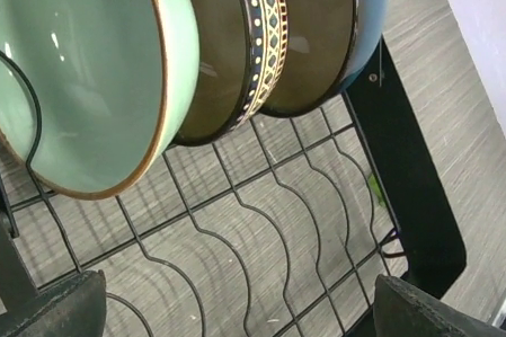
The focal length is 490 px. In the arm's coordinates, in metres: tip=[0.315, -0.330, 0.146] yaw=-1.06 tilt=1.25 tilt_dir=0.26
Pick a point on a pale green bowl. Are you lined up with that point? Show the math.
Pale green bowl: pixel (86, 14)
Where the gripper would land if lowered vertically: (87, 318)
Gap right in the picture: about -0.040 m
Gap up in the picture: about 0.115 m
Picture right, in the arm's axes = (cos(yaw), sin(yaw)) = (cos(-1.06), sin(-1.06)) = (0.489, -0.872)
Picture up, in the arm's axes = (-sin(yaw), cos(yaw)) = (0.872, 0.489)
Move = gap right * picture right + gap up * picture up = -0.040 * (0.489, -0.872) + 0.115 * (0.872, 0.489) = (0.081, 0.091) m
New position = tip + move = (0.315, -0.330) + (0.081, 0.091) = (0.396, -0.239) m
Length of the move = sqrt(0.081^2 + 0.091^2) = 0.122 m
Lined up (within 0.02 m)? 0.122 >= 0.02, so no
